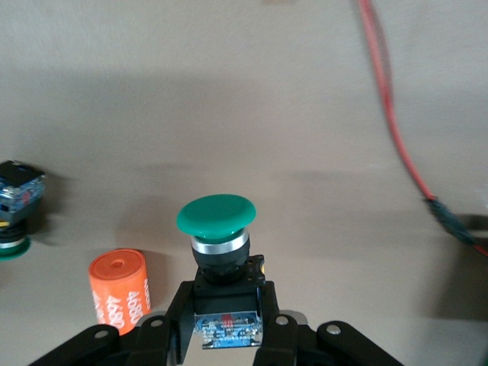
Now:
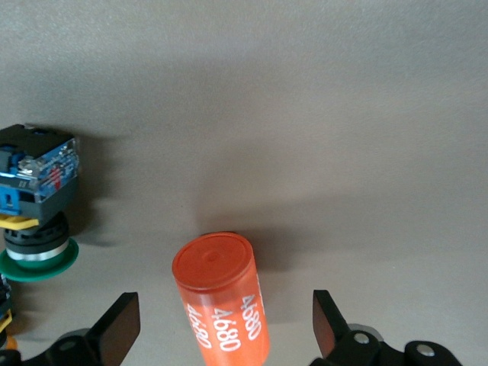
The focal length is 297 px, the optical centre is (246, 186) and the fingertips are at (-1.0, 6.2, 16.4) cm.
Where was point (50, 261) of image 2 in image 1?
[9, 250]
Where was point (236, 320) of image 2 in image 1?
[122, 307]
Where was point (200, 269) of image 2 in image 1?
[107, 271]
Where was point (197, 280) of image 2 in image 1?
[103, 277]
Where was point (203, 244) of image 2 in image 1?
[114, 255]
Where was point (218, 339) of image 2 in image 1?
[109, 318]
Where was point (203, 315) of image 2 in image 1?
[103, 300]
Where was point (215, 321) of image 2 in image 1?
[108, 305]
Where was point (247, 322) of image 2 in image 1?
[131, 310]
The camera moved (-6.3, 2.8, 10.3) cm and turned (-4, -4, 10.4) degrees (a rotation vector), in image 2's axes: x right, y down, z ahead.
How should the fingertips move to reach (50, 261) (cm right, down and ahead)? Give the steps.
Match in image 1: (9, 250)
Lens distortion: small
Without the rotation = (9, 250) rotated by (4, 4, -10.4) degrees = (57, 263)
Parallax in x = 57 - 50 = 7 px, too small to triangulate
Depth by eye ≈ 16.6 cm
Right of the camera ≈ -11.1 cm
Down from the camera ≈ 4.3 cm
From the fingertips = (right, down, depth) - fingertips = (-11.1, 4.3, 16.6) - (-1.0, 6.2, 16.4) = (-10.1, -1.9, 0.2) cm
Between the fingers? no
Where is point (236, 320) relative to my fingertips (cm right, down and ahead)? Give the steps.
Match in image 1: (122, 307)
Lens distortion: small
Without the rotation = (122, 307) rotated by (4, 4, -10.4) degrees = (169, 298)
Parallax in x = 169 - 236 = -67 px
Pixels from centre = 169 - 246 = -77 px
Depth = (focal length * move right - pixels from centre * move ahead) / parallax = (297 * (-6.3) - (-77) * 10.3) / (-67) = (-1871.1 - (-793.1)) / (-67) = -1078 / (-67) = 16.1 cm
Right of the camera = (x - centre x) * depth / focal length = (236 - 246) * 16.1 / 297 = -0.5 cm
Down from the camera = (y - centre y) * depth / focal length = (320 - 186) * 16.1 / 297 = 7.3 cm
From the fingertips = (right, down, depth) - fingertips = (-0.5, 7.3, 16.1) - (-1.0, 6.2, 16.4) = (0.5, 1.1, -0.3) cm
Between the fingers? maybe
